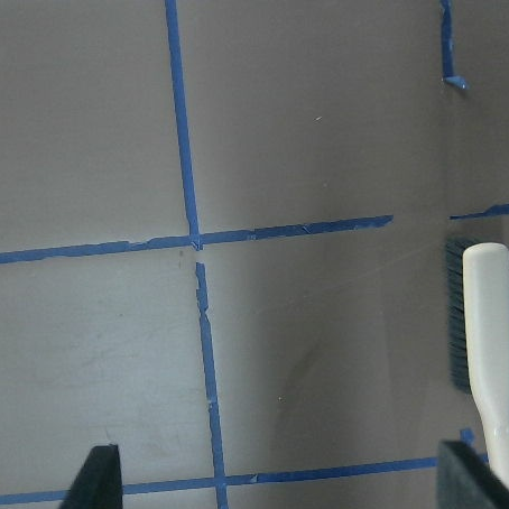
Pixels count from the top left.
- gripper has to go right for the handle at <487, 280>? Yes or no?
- Yes
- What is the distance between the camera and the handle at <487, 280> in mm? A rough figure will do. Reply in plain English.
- Looks like 438 millimetres.
